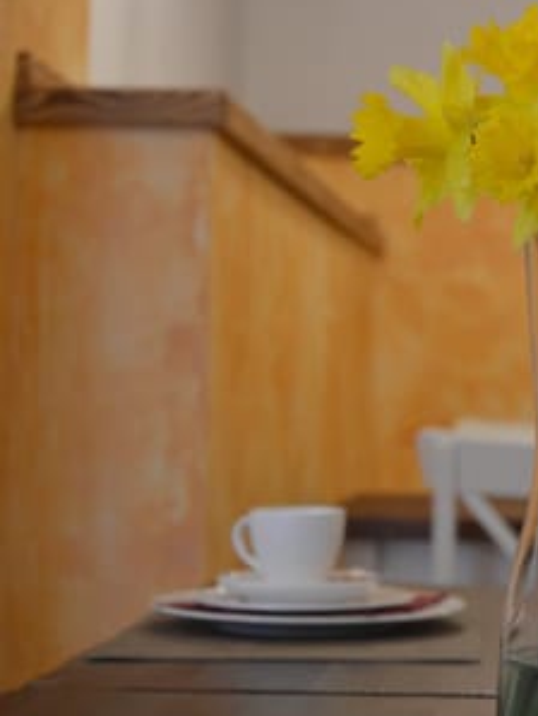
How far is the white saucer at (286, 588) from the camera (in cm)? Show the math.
Opposite edges: (215, 585), (377, 585)
Real span ≈ 14.7 cm
Span in the image = 377 - 215 = 162 px
Focal length ≈ 2200 px
Distance from the camera = focal length · real span / span in the image = 2200 · 14.7 / 162 = 199.6 cm
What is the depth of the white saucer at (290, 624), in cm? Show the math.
Opposite edges: (159, 616), (465, 606)
Real span ≈ 26.9 cm
Span in the image = √((465 - 159)² + (616 - 606)²) = 306 px
Distance from the camera = focal length · real span / span in the image = 2200 · 26.9 / 306 = 193.4 cm
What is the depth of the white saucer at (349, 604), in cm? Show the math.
Opposite edges: (195, 602), (416, 598)
Real span ≈ 19.9 cm
Span in the image = √((416 - 195)² + (602 - 598)²) = 221 px
Distance from the camera = focal length · real span / span in the image = 2200 · 19.9 / 221 = 198.1 cm
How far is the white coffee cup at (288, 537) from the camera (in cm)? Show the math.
Opposite edges: (231, 542), (343, 542)
Real span ≈ 10.5 cm
Span in the image = 343 - 231 = 112 px
Distance from the camera = focal length · real span / span in the image = 2200 · 10.5 / 112 = 206.2 cm
